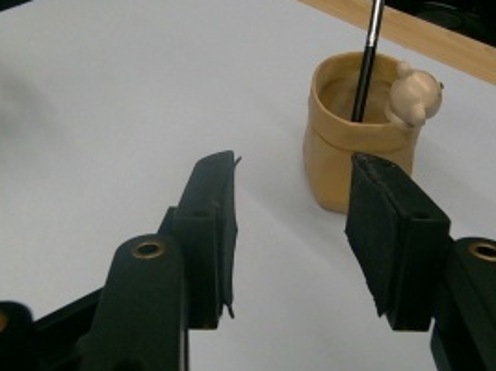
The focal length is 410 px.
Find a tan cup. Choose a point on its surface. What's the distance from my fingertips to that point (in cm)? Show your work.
Where the fingertips would meet: at (289, 193), depth: about 11.2 cm
Tan cup: at (339, 138), depth: about 23.0 cm
Forward = object depth - fingertip depth = 23.0 - 11.2 = 11.8 cm
Right of the fingertips: about 3.8 cm
Down from the fingertips: about -2.5 cm
Distance = sqrt(forward^2 + right^2 + down^2) = sqrt(11.8^2 + 3.8^2 + (-2.5)^2) = 12.6 cm
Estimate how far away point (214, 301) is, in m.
0.077
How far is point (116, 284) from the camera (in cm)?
6.2
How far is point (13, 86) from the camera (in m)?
0.389
